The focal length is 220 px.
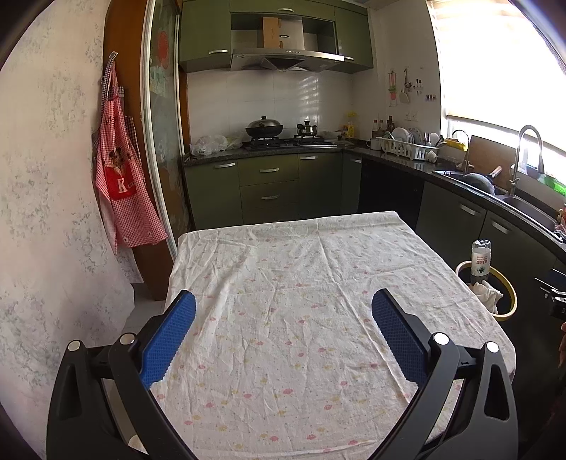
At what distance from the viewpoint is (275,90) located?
1767 mm

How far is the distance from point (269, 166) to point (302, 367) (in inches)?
59.35

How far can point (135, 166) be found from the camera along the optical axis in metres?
0.798

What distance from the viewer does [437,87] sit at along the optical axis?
1.024 meters

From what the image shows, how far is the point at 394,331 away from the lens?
3.23 inches

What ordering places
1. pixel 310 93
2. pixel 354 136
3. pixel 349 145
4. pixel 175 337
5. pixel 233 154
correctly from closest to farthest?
pixel 175 337
pixel 233 154
pixel 349 145
pixel 310 93
pixel 354 136

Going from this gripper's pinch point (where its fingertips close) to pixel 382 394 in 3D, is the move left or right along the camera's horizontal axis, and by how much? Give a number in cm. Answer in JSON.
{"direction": "right", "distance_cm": 12.5}

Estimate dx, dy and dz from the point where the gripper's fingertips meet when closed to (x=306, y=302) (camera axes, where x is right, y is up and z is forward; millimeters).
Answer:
(44, -81, 222)

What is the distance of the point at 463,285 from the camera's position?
1.084ft

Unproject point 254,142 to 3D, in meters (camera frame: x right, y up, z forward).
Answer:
(-0.220, 0.762, 1.712)

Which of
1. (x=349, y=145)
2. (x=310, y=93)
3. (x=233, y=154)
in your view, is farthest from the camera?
(x=310, y=93)

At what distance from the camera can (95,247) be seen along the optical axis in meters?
0.699

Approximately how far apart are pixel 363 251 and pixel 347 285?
5.07 inches

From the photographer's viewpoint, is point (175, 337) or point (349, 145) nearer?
point (175, 337)

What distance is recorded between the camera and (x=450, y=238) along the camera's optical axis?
2.660 feet

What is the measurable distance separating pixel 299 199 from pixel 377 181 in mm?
671

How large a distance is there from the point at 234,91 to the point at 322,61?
849mm

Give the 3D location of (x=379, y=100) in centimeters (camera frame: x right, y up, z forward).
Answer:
(93.0, 124.9, 161.0)

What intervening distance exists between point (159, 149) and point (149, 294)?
0.940 metres

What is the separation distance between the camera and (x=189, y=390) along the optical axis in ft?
0.680

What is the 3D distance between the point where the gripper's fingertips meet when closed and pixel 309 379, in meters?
0.181

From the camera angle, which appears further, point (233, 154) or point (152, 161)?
point (233, 154)

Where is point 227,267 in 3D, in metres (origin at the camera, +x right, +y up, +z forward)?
(-0.111, -0.071, 0.441)

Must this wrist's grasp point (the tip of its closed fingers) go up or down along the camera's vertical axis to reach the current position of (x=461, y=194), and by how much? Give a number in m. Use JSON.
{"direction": "up", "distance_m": 0.207}

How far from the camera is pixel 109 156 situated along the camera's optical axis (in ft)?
2.407

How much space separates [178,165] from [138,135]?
1.998ft
